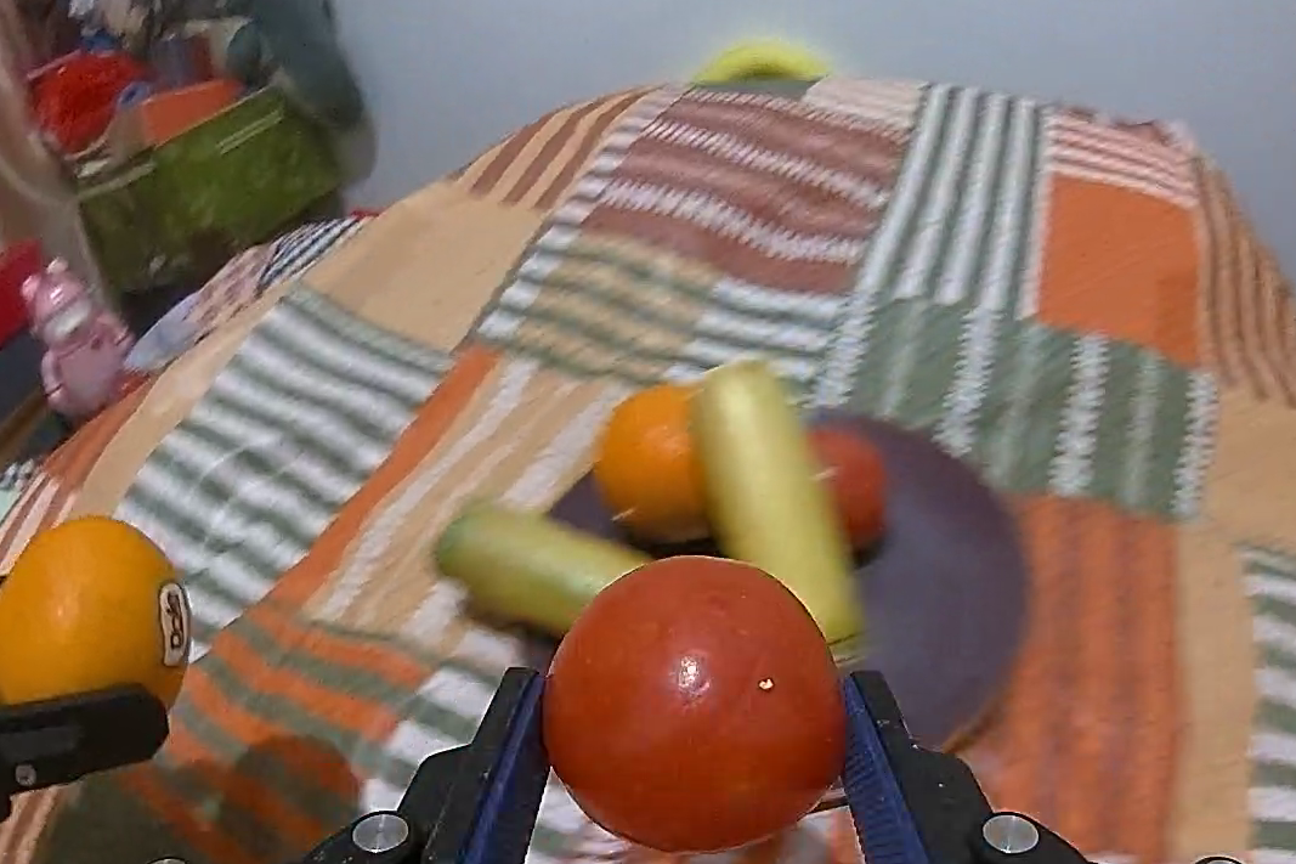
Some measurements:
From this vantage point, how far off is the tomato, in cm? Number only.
9.9

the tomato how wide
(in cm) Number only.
4.5

